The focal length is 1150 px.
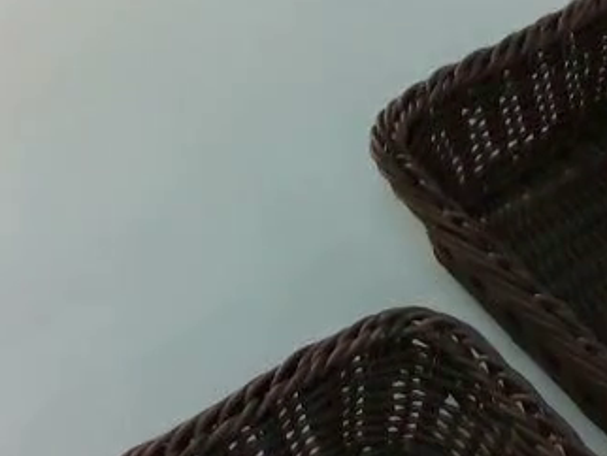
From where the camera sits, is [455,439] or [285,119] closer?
[455,439]

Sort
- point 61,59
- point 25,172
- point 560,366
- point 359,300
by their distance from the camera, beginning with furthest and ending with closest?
point 61,59, point 25,172, point 359,300, point 560,366

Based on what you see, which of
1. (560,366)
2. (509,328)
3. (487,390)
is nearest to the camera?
(487,390)

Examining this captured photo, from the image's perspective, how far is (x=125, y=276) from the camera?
549 millimetres

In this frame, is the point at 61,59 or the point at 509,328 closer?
the point at 509,328

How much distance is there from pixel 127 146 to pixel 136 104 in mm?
30

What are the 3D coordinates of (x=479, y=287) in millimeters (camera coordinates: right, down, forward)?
(79, 26, 510)

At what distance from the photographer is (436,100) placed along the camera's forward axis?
0.517 meters

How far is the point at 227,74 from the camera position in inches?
25.02

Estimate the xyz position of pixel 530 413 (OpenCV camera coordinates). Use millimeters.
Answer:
(85, 70, 425)

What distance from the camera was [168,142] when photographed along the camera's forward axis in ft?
1.984

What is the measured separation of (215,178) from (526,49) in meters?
0.166

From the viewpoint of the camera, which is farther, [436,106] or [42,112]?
[42,112]

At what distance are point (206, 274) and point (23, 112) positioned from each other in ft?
0.487

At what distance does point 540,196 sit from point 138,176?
20.1 cm

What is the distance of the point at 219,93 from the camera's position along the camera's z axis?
62.7 centimetres

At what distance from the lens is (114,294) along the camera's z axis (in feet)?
1.776

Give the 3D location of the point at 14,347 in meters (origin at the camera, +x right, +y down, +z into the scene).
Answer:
(-0.131, 0.054, 0.524)

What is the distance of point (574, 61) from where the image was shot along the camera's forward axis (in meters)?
0.556

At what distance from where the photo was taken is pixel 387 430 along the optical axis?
0.463m

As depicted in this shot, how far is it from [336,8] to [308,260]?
0.603ft

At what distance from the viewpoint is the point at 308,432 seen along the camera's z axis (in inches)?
17.58
